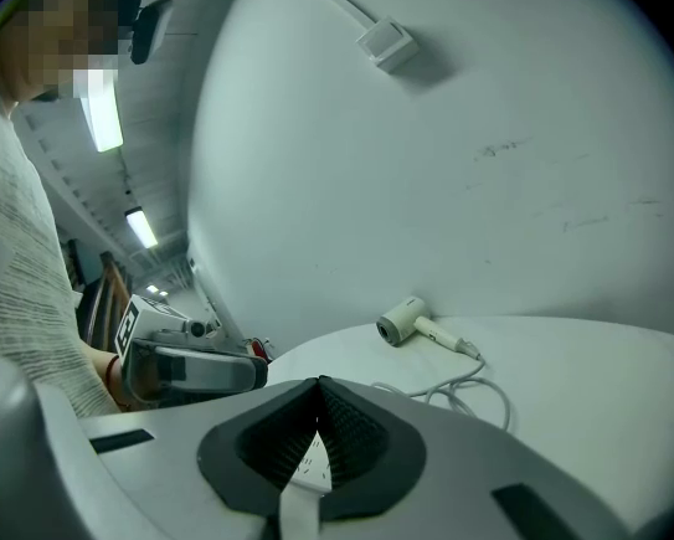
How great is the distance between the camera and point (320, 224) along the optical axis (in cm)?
57.7

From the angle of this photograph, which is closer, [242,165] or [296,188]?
[296,188]

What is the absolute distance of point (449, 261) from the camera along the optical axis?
37.2cm

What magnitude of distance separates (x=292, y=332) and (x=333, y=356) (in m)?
0.71

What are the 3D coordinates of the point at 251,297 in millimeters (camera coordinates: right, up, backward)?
(-682, -216, -1385)

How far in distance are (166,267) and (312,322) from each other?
4.06 m

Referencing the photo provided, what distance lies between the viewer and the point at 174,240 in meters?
2.54

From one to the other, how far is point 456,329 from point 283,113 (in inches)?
29.28

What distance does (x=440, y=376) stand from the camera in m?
0.28

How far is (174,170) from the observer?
1.56 m

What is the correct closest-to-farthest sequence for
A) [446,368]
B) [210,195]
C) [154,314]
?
1. [154,314]
2. [446,368]
3. [210,195]

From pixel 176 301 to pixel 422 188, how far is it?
4.66 m

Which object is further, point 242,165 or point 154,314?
point 242,165

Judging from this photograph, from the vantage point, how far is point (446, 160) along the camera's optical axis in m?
0.30

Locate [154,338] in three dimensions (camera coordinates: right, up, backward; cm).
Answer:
(-18.4, -6.8, -13.1)

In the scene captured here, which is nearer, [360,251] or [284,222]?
[360,251]

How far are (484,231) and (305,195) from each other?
48.2cm

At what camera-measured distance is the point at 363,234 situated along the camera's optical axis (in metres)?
0.49

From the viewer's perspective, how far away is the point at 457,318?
394 millimetres

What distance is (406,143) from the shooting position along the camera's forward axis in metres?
0.33

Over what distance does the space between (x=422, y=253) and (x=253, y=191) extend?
2.379 feet

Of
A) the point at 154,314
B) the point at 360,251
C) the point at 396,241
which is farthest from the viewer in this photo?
the point at 360,251

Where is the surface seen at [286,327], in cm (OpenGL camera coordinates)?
(-32.7, -36.9, -114.1)
